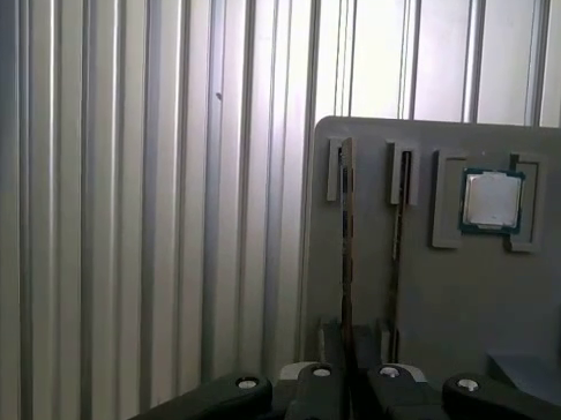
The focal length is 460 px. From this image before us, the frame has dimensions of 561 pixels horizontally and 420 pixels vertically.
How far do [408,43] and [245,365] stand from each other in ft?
0.745

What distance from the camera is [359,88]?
27.5 centimetres

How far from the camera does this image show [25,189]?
29.9 centimetres

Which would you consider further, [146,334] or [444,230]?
[146,334]

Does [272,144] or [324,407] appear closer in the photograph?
[324,407]

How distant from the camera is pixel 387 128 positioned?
0.883 feet

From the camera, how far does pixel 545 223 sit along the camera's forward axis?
0.877 feet

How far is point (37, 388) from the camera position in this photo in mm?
313

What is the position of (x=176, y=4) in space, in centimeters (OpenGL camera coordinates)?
(-6.4, 12.6, -27.9)

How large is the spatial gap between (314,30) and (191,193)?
12.6 centimetres

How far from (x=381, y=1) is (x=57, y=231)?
9.79 inches

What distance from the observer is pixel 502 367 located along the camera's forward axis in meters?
0.267

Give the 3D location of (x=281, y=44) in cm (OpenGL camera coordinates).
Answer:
(0.1, 10.1, -27.6)

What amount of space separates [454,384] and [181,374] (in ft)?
0.764

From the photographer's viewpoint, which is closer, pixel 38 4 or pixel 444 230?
pixel 444 230

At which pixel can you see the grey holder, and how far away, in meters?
(462,298), 0.277 meters

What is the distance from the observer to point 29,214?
0.301 meters

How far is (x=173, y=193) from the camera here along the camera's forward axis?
291 mm
